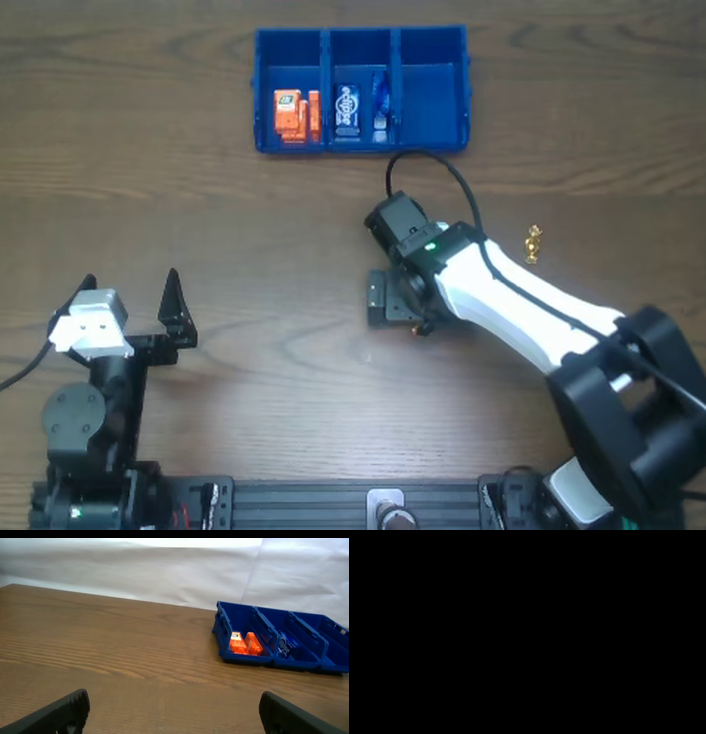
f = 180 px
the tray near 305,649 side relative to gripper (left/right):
right
